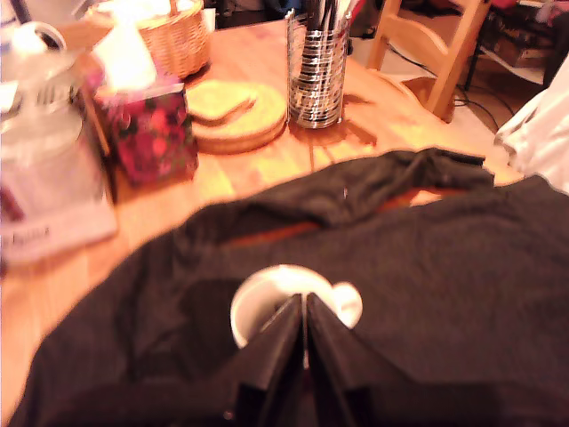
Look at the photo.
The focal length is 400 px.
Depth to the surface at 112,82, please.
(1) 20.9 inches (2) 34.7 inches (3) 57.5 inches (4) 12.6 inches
1
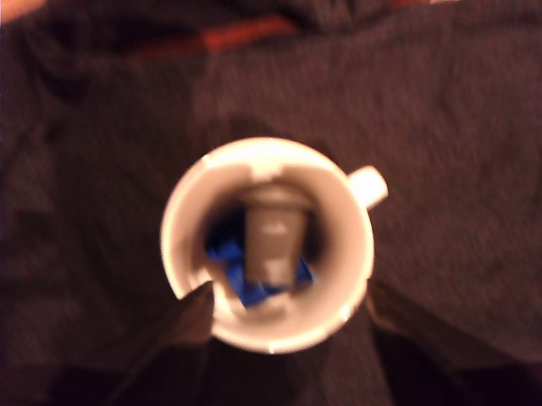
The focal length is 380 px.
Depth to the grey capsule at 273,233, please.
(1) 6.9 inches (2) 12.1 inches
1
